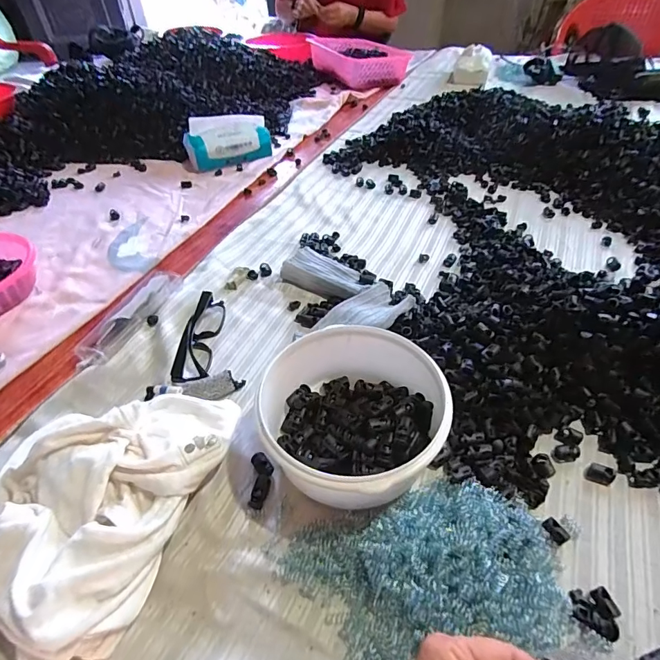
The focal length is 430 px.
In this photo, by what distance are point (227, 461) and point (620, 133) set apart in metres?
0.788

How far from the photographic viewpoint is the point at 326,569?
33.2cm

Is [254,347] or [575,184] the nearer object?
[254,347]

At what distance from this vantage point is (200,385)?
1.495ft

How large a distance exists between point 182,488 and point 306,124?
92.1cm

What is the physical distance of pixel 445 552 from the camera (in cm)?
32.2

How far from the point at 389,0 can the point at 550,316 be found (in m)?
1.766

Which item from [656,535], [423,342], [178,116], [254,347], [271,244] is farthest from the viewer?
[178,116]

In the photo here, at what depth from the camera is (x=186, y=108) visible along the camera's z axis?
3.152ft

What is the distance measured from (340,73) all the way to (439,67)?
321 millimetres

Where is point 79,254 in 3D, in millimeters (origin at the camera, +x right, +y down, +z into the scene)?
(-400, -120, 687)

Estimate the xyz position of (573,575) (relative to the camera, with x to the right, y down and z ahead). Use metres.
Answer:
(0.186, 0.187, 0.328)

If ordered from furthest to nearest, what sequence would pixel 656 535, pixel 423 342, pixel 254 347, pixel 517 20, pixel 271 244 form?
pixel 517 20
pixel 271 244
pixel 254 347
pixel 423 342
pixel 656 535

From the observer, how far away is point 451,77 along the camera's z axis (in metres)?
1.238

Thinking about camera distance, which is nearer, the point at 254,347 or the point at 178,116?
the point at 254,347

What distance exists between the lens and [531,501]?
36.5cm

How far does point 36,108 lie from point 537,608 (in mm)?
1341

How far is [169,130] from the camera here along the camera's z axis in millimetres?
950

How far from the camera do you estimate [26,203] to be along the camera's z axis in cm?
81.9

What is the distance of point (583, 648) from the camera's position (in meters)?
0.293

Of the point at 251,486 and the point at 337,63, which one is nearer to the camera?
the point at 251,486

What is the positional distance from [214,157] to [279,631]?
0.803m

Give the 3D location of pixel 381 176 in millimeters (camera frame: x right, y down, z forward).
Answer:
(97, -289, 807)
